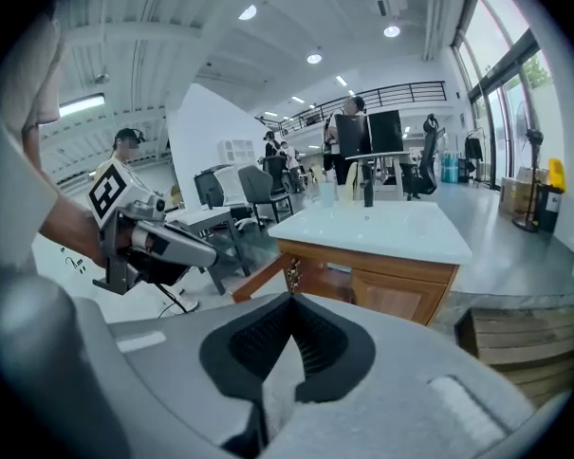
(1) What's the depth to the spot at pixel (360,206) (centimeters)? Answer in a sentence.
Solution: The depth of the spot at pixel (360,206) is 60.4 centimeters.
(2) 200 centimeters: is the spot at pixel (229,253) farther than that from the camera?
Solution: no
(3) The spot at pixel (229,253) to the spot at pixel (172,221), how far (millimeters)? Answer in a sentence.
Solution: The distance of the spot at pixel (229,253) from the spot at pixel (172,221) is about 825 millimeters.
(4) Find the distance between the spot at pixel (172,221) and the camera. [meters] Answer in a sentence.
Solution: The spot at pixel (172,221) appears at a camera distance of 1.507 meters.
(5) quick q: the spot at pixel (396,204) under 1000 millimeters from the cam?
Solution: yes
